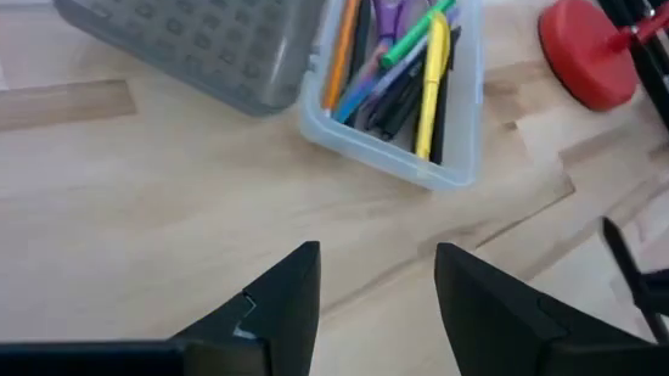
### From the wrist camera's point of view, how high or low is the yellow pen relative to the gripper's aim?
Up 5.1 cm.

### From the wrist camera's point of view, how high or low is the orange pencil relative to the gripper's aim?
Up 2.5 cm.

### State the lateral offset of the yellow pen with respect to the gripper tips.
Right 6.2 cm.

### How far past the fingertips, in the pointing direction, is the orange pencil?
18.6 cm.

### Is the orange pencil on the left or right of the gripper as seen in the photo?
Left.

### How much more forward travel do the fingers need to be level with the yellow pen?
22.2 cm.

